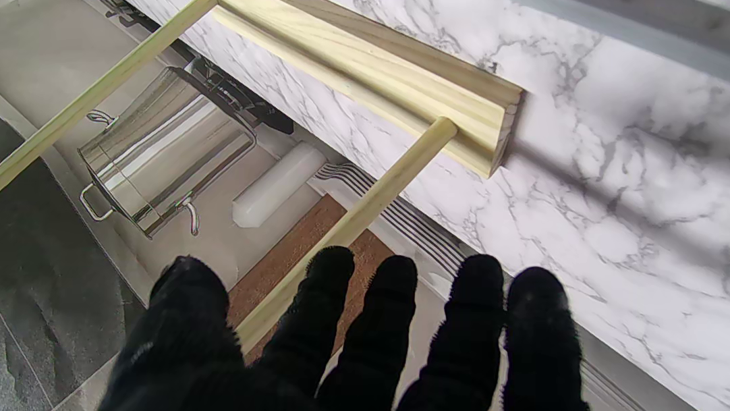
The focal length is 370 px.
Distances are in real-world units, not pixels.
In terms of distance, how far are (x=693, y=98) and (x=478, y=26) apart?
90mm

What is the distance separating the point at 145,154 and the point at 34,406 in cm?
39.9

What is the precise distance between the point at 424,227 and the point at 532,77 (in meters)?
0.315

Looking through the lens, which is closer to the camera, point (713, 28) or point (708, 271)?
point (713, 28)

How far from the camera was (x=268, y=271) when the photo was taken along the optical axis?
0.498m

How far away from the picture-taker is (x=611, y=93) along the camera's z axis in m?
0.165

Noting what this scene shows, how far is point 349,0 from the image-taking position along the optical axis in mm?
235

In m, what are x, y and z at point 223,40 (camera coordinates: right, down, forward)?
(-0.189, -0.220, 0.486)

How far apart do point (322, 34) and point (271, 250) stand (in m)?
0.325

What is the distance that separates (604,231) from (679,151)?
0.091 meters

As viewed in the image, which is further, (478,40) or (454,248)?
(454,248)

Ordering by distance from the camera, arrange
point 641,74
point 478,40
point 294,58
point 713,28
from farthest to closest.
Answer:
point 294,58, point 478,40, point 641,74, point 713,28

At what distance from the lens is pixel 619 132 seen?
17.8 cm

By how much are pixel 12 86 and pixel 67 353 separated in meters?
0.541

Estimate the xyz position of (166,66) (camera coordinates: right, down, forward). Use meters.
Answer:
(-0.379, -0.265, 0.683)

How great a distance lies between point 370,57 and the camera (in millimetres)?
241

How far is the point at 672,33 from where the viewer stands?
0.124 metres

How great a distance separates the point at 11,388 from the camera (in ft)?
1.484

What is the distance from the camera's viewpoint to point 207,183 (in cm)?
56.2

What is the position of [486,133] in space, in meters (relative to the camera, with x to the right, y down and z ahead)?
(0.070, -0.041, 0.224)

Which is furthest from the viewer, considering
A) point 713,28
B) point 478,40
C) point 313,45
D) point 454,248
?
point 454,248

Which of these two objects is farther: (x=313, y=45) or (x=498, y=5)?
(x=313, y=45)

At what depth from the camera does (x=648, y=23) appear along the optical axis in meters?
0.128
